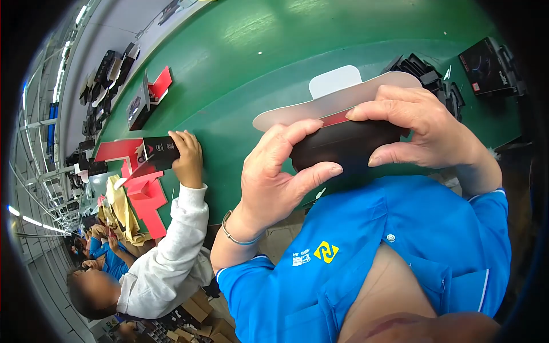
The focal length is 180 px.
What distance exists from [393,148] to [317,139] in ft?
0.232

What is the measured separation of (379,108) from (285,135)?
0.255 feet

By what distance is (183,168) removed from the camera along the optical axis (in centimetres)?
34.7

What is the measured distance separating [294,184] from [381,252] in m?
0.128

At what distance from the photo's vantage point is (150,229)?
57.5 centimetres

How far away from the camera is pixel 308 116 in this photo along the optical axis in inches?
5.59

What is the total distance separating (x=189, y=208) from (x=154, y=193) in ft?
0.883

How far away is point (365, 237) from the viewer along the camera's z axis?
0.187 metres

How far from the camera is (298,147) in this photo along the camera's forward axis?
160mm

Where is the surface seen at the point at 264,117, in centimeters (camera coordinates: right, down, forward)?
(-1.2, -5.9, 15.6)

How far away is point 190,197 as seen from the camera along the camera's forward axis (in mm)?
354

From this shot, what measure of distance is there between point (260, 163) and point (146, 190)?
60.3 centimetres

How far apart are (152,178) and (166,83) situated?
1.062 feet

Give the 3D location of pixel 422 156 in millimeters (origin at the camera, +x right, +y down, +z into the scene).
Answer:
(122, -20, 108)

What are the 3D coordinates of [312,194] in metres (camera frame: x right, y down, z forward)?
(0.070, 0.029, 0.348)

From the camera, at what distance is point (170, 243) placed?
364mm

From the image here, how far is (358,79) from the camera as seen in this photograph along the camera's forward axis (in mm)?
109

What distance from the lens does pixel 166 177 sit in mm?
481
